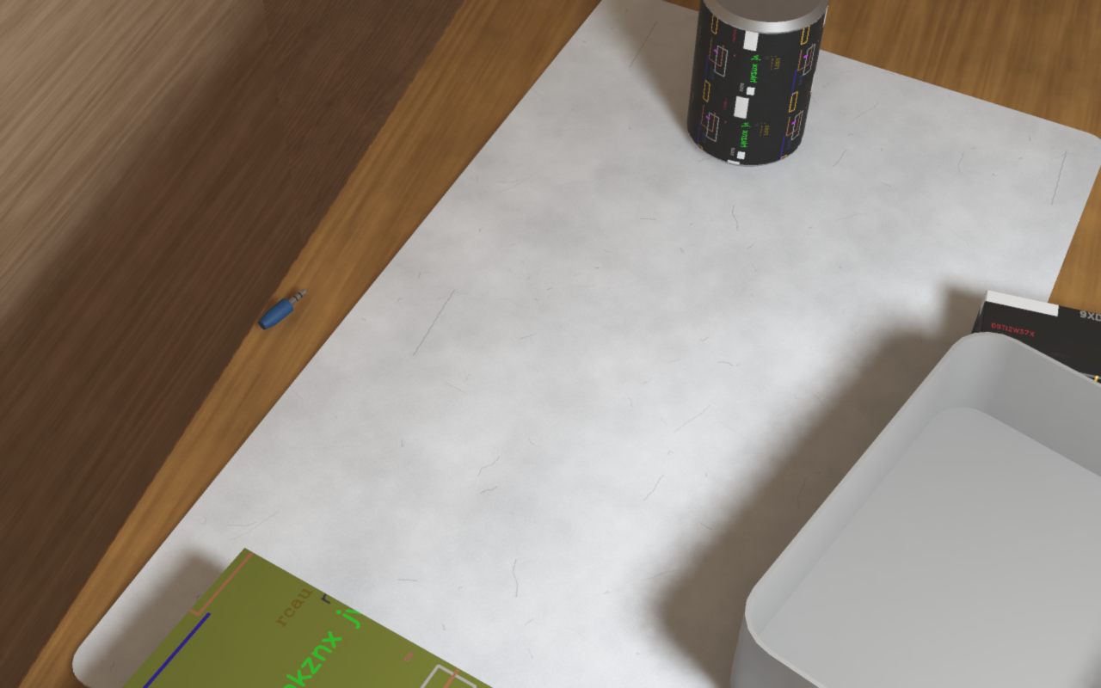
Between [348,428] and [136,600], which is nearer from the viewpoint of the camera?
[136,600]

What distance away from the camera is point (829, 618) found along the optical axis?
0.706m

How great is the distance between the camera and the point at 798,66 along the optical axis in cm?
86.1

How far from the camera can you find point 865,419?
789mm

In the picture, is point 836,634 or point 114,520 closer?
point 836,634

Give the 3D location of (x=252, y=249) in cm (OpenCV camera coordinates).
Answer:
(-30.6, -9.7, 151.5)

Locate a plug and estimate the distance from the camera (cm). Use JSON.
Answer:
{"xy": [279, 310], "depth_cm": 82.6}

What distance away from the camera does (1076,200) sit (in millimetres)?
902

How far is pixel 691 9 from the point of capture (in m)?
1.022

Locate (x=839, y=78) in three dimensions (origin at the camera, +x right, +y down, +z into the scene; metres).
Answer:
(0.191, -0.176, 0.975)

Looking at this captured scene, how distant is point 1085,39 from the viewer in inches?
39.74

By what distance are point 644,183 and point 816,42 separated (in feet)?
0.436

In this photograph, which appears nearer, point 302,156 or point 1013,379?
point 1013,379

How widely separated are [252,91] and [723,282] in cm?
71.7

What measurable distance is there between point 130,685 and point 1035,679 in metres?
0.412

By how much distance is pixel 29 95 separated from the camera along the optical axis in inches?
42.34

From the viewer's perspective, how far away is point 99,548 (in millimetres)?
1366

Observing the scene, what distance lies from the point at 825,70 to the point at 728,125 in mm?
127
